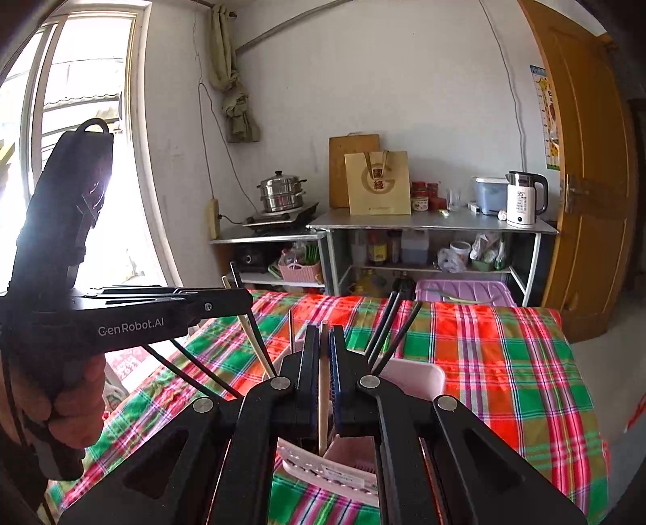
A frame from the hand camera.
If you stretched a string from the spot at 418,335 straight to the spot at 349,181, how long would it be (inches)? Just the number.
37.2
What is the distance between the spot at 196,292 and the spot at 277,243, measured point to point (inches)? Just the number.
52.3
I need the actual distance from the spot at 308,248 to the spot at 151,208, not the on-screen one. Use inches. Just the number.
34.9
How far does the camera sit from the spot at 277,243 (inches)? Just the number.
56.6
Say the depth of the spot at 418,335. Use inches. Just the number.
15.9
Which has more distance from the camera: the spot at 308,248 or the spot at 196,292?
spot at 308,248
